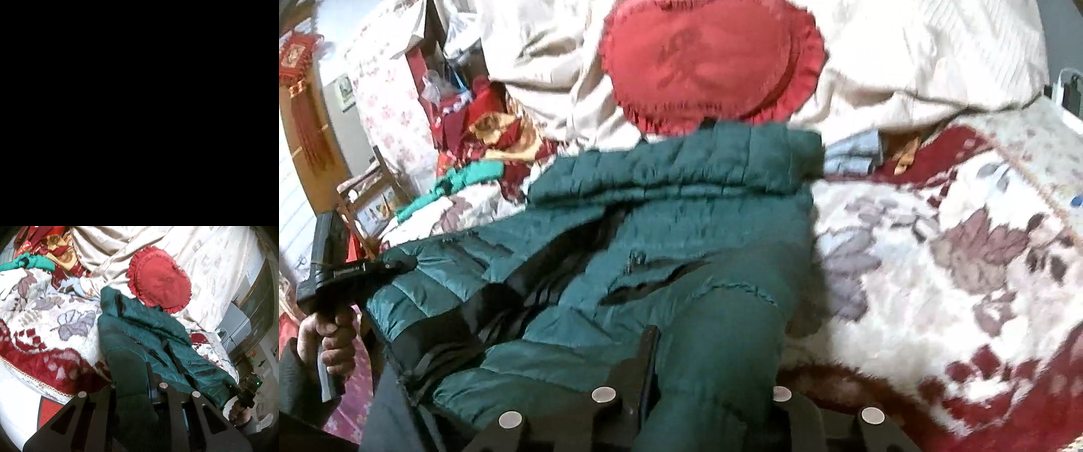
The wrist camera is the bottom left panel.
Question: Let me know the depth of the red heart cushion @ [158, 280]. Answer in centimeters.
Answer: 49.6 cm

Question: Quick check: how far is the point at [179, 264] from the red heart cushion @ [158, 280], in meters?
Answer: 0.258 m

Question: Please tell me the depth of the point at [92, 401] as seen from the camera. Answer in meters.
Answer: 0.069 m

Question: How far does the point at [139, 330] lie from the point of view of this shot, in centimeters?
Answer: 33.6 cm

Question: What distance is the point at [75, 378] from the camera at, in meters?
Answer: 0.185 m

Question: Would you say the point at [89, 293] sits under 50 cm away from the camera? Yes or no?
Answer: yes

